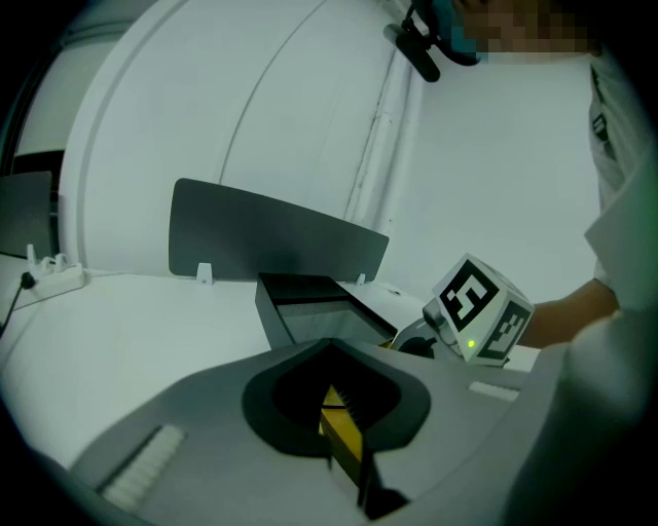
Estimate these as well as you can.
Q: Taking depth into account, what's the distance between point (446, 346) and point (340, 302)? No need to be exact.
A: 0.25 metres.
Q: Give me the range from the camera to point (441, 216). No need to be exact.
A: 0.71 metres.
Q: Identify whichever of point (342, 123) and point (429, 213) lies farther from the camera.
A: Point (429, 213).
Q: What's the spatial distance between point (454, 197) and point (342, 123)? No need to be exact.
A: 0.67 metres.
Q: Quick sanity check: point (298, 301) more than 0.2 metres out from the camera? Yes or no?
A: Yes.
